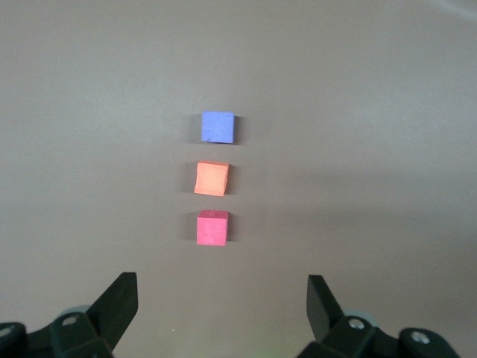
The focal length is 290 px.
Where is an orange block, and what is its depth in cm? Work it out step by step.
Position in the image: (210, 178)
Edges: (209, 195), (213, 162)
Size in pixels = sqrt((213 - 209)^2 + (195 - 162)^2) = 33 px
Physical size: about 6.8 cm
Distance from the camera = focal length * physical size / size in pixels = 290 * 6.8 / 33 = 59.8 cm
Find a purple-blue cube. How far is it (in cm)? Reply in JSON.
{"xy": [218, 127], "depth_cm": 56.9}
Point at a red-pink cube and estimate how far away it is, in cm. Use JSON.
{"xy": [212, 227], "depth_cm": 60.0}
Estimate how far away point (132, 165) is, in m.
0.640
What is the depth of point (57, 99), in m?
0.619
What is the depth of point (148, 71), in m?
0.609
